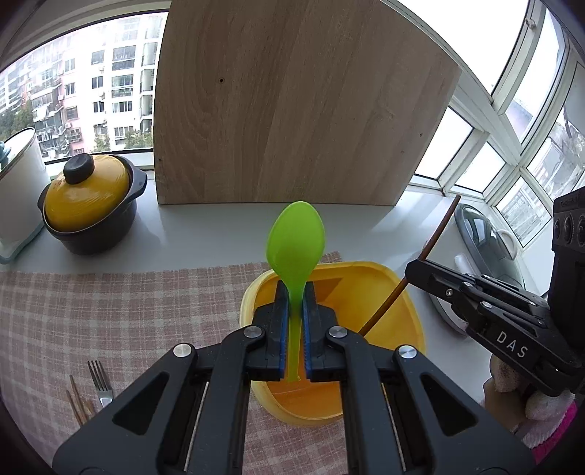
Question: I'd like the distance from the camera to the wooden board at (293, 102). Give it in cm.
Answer: 29.5 centimetres

Question: Measure the checked cloth at (128, 311) to the point at (127, 244), straight line. Give it in cm.
Answer: 10.7 centimetres

Question: If I'm looking through this camera, how far away is the green plastic spoon at (295, 241), in cm?
Answer: 11.2 centimetres

Question: Find the depth of the yellow container at (410, 311). Give it in cm.
Answer: 17.5 centimetres

Question: The point at (295, 295) or the point at (216, 144), which one's closer?
Answer: the point at (295, 295)

